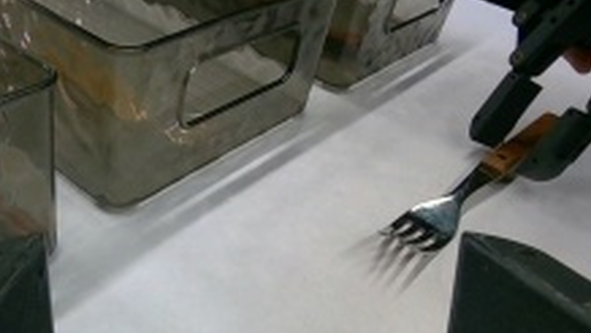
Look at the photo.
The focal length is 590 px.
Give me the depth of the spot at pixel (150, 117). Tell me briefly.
I'd estimate 9.0 inches.
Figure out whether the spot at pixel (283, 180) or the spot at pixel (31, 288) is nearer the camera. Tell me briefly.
The spot at pixel (31, 288) is nearer the lens.
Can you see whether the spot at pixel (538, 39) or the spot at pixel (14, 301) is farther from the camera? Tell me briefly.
Looks like the spot at pixel (538, 39).
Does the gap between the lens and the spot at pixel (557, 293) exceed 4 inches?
no
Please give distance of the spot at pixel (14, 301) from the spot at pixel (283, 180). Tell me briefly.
Close to 8.7 inches.
